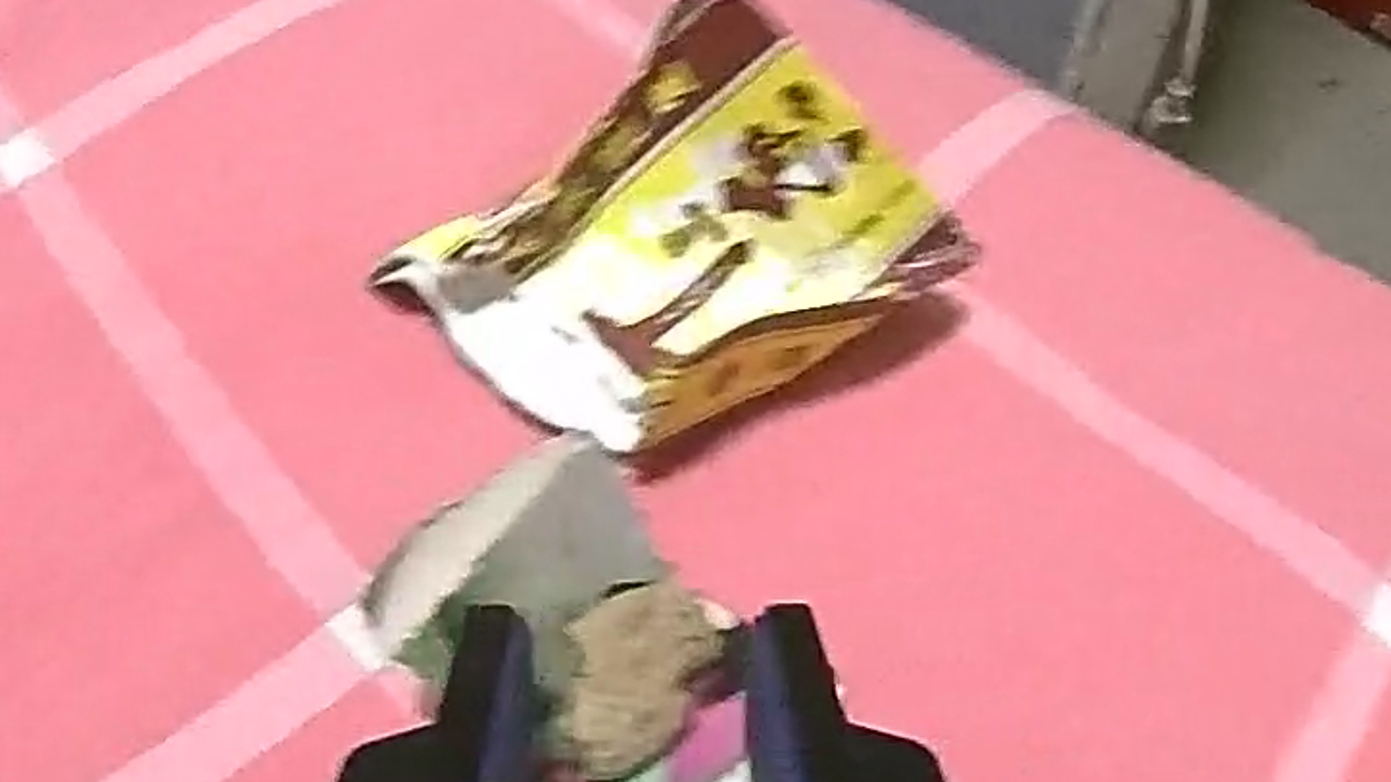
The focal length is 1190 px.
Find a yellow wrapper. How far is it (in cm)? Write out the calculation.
Location: (723, 229)
Edge pixels: (516, 402), (853, 105)
Size in the image = sqrt((853 - 516)**2 + (402 - 105)**2) = 449 px
True size ~ 6.4 cm
Depth = focal length * true size / size in the image = 1190 * 6.4 / 449 = 17.0 cm
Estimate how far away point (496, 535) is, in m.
0.125
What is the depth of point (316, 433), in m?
0.165
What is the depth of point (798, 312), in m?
0.157
